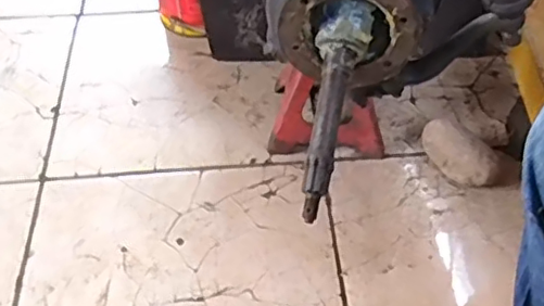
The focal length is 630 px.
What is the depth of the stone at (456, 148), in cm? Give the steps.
Opposite edges: (422, 129), (496, 182)
True span ≈ 13.4 cm
Apparent span = √((496 - 422)² + (182 - 129)²) = 91 px
Distance = focal length · true span / apparent span = 630 · 13.4 / 91 = 92.8 cm
